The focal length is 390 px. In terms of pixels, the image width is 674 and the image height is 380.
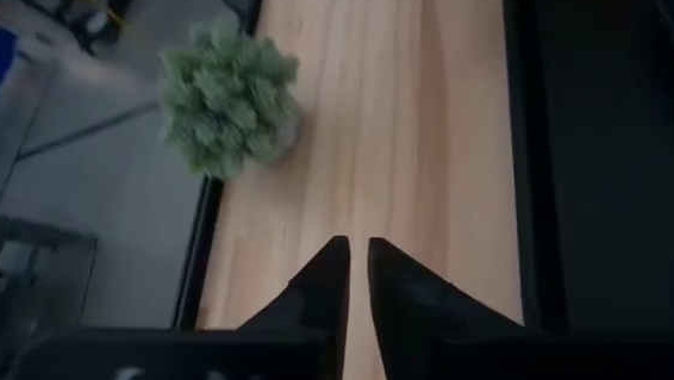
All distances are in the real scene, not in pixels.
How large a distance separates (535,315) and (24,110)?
18.454 ft

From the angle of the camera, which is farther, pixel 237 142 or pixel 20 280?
pixel 20 280

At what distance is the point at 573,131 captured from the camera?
10.40 inches

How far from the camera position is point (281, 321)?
6.1cm

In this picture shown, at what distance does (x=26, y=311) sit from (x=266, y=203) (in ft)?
10.646

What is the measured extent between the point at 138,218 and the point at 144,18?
2.090m

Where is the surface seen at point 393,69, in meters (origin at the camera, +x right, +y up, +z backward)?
(0.055, 0.118, -0.379)

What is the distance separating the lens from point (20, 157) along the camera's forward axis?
419.0 centimetres

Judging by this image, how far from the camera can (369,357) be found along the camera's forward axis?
293 millimetres

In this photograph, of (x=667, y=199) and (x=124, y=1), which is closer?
(x=667, y=199)

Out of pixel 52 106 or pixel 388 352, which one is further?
pixel 52 106

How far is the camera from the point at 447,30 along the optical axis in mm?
358

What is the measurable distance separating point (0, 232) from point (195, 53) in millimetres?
3199

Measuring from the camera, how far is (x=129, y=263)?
2193 millimetres

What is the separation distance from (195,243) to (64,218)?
3.172 meters

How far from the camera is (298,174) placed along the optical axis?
0.402 m

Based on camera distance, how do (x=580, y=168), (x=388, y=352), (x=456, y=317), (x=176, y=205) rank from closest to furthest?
(x=456, y=317) → (x=388, y=352) → (x=580, y=168) → (x=176, y=205)

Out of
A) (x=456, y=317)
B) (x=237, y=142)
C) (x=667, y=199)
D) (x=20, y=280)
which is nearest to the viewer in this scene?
(x=456, y=317)

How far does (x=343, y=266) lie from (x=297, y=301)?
2.0 centimetres

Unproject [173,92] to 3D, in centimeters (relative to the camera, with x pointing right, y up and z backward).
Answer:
(-14.0, 8.4, -32.7)

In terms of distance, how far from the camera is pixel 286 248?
14.84 inches

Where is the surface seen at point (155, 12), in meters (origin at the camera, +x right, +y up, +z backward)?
(-1.572, 1.535, -3.288)

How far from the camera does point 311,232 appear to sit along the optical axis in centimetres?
36.6
